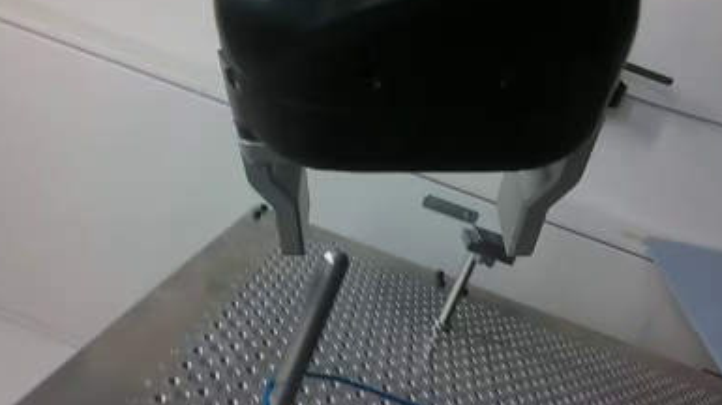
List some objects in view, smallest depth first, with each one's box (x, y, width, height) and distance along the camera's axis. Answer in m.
1. metal clamp stand: [435, 227, 81, 103]; 0.508 m
2. gray metal rod: [437, 253, 39, 77]; 0.558 m

